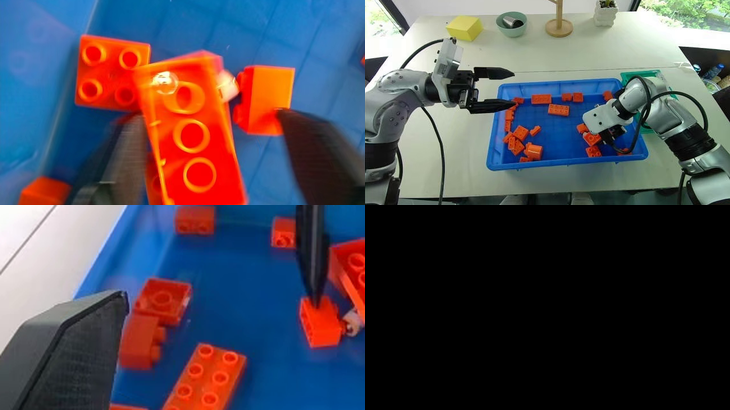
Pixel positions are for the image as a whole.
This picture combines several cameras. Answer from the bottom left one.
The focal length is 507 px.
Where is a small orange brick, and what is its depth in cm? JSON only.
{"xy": [323, 324], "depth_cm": 30.1}
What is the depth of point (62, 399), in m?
0.07
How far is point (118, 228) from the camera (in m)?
0.30
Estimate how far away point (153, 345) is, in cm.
28.6
